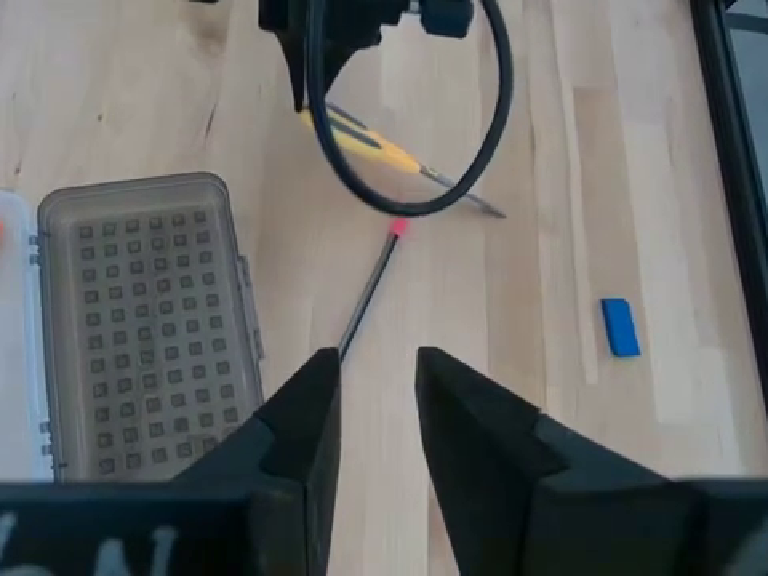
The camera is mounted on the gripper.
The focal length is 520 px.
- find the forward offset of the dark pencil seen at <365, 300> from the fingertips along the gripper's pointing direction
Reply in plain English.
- Along where the gripper points, the separation between its tips and the dark pencil seen at <365, 300> is 28.1 cm.
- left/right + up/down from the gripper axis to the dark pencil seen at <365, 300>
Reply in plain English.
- The in-plane displacement from the gripper axis to the dark pencil seen at <365, 300> amounts to 2.0 cm to the right and 9.6 cm down.
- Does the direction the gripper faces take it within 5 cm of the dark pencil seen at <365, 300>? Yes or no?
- no
